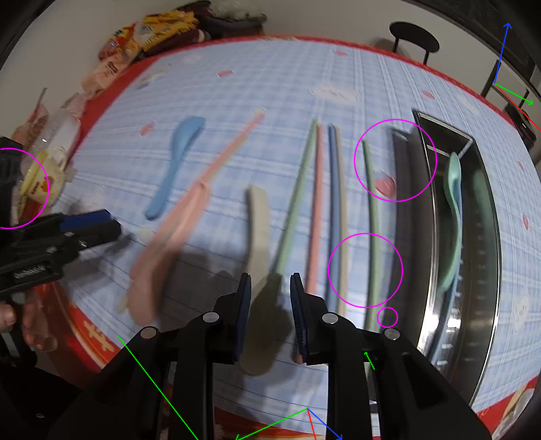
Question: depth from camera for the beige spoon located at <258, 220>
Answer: Around 17.2 centimetres

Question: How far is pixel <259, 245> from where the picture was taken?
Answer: Around 16.4 centimetres

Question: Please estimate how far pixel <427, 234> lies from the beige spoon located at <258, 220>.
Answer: Around 13.6 centimetres

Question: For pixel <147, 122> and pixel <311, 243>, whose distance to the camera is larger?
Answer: Pixel <147, 122>

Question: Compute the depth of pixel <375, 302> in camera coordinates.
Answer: Around 13.6 centimetres

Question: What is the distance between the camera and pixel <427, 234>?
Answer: Around 12.0 centimetres

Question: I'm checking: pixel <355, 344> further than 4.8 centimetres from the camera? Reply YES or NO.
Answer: YES

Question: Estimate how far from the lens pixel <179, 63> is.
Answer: Around 34.4 centimetres

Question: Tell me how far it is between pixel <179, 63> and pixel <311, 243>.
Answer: Around 49.6 centimetres

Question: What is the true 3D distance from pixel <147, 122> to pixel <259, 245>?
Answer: Around 27.3 centimetres

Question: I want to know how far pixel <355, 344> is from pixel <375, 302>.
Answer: Around 8.8 centimetres

